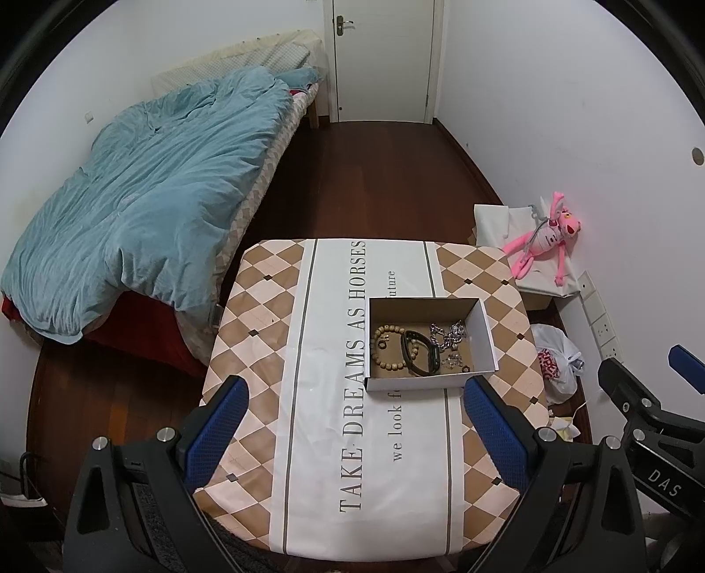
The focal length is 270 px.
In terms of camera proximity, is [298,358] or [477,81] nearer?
[298,358]

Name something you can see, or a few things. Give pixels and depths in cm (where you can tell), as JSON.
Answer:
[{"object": "teal duvet", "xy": [146, 199], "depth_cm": 40.7}, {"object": "black wristband", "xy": [421, 357], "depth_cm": 40.8}, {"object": "wooden bead bracelet", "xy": [382, 348]}, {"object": "patterned cloth", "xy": [326, 397], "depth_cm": 37.8}, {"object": "white cardboard box", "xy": [423, 382], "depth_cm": 34.4}, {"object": "silver chain", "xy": [450, 335]}]

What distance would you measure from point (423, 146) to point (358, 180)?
0.743 m

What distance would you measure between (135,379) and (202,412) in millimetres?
1134

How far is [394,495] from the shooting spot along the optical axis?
29.4 cm

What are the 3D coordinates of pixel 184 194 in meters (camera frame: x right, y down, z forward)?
(-0.346, -0.215, 0.441)

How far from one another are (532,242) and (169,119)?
6.846 ft

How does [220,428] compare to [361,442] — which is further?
[361,442]

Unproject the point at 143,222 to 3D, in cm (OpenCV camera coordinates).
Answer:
(-39.8, -14.6, 38.1)

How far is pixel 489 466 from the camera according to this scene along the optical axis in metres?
0.305

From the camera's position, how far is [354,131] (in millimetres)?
1933

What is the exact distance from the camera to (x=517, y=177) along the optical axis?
3.420 ft

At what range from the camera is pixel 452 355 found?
40.6 cm

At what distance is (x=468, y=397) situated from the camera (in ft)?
0.349

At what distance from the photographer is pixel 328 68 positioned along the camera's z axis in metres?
1.583

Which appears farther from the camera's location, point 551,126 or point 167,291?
point 551,126

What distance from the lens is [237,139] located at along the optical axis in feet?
2.133

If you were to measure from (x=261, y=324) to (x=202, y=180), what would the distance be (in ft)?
1.168
